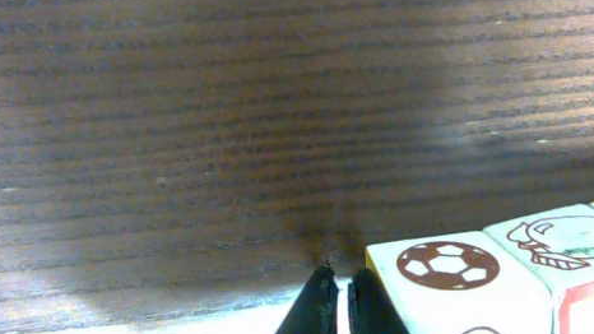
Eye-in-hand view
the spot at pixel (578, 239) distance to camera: 8.8 centimeters
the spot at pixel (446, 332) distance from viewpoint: 7.5 centimeters
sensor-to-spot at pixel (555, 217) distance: 9.9 centimeters
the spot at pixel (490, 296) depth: 7.7 centimeters
